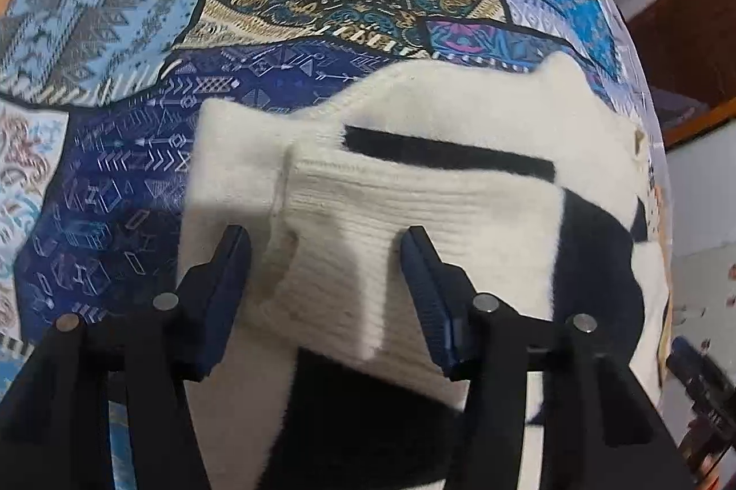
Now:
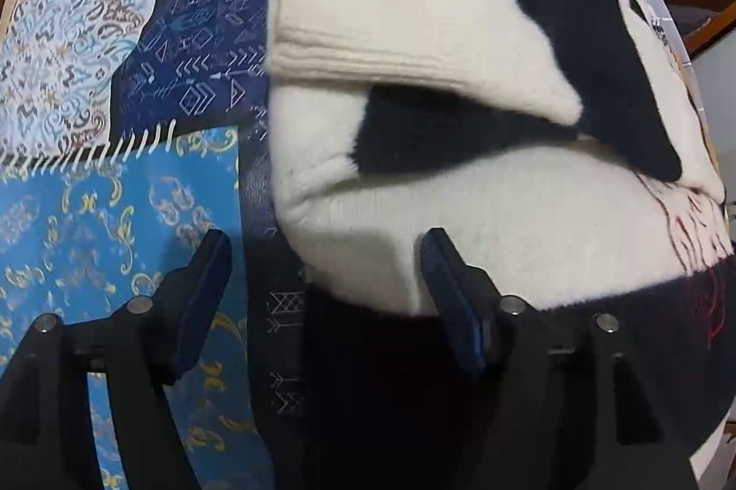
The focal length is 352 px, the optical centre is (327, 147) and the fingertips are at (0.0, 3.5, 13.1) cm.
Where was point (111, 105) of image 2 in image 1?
[16, 300]
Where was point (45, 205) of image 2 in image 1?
out of view
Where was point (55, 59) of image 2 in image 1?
out of view
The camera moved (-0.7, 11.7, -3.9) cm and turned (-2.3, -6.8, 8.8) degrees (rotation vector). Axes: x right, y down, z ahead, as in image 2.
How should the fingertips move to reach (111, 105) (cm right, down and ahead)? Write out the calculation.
In image 1: (16, 300)
Lens distortion: too large to triangulate
Estimated depth ≈ 16.9 cm
Right of the camera ≈ -12.1 cm
Down from the camera ≈ -2.3 cm
Offset = (right, down, depth) − fingertips = (-12.1, -2.3, 16.9) − (0.0, 3.5, 13.1) = (-12.1, -5.8, 3.8) cm
Is that point where the fingertips would close? no
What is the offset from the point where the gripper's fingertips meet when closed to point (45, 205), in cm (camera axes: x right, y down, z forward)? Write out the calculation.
In image 1: out of view, so can't triangulate
Estimated depth ≈ 15.5 cm
Right of the camera ≈ -16.5 cm
Down from the camera ≈ 3.4 cm
Offset = (right, down, depth) − fingertips = (-16.5, 3.4, 15.5) − (0.0, 3.5, 13.1) = (-16.5, -0.1, 2.4) cm
Is that point where the fingertips would close? no
